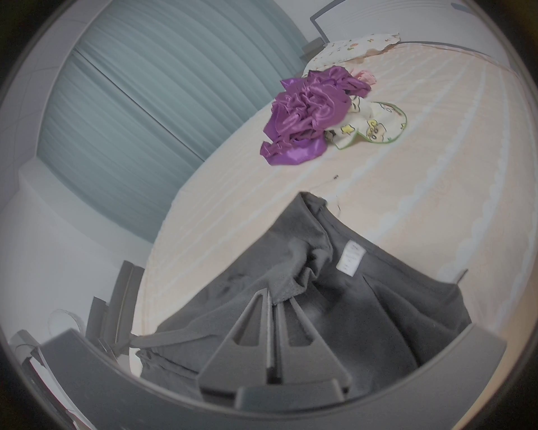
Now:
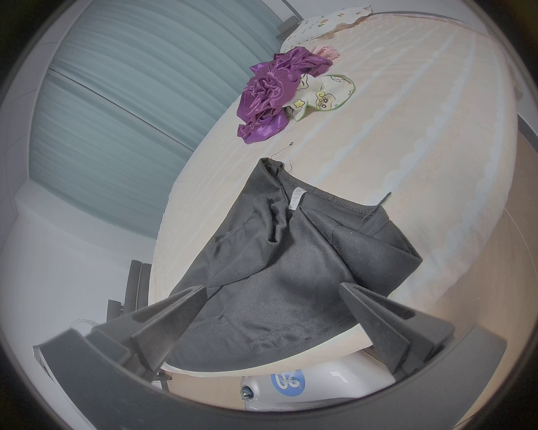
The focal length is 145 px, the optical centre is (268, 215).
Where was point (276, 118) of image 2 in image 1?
[314, 141]
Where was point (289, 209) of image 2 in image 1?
[340, 269]
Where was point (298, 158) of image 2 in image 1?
[347, 198]
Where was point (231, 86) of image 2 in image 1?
[251, 101]
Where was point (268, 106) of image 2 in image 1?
[309, 126]
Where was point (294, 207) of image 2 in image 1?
[350, 272]
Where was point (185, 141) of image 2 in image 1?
[197, 150]
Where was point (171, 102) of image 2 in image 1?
[189, 108]
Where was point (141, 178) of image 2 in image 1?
[147, 179]
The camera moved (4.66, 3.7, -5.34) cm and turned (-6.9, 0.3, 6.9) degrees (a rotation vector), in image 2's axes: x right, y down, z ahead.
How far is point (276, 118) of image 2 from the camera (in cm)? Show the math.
Match in image 1: (314, 141)
Lens distortion: too large to triangulate
Depth by eye ~ 27.8 cm
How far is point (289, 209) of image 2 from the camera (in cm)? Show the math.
Match in image 1: (340, 269)
Lens distortion: too large to triangulate
Depth by eye ~ 18.2 cm
